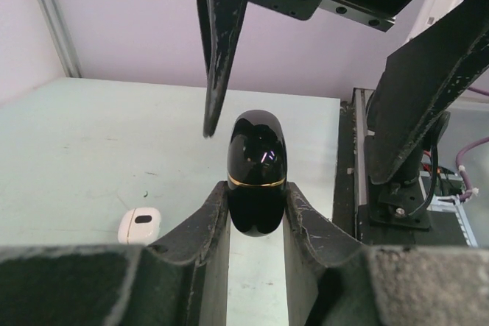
1. Give me a length estimate for the glossy black charging case. Use centimetres.
5.2
2. Is the width of the glossy black charging case above 5 centimeters? Write 1 for yes and 0 for no.
0
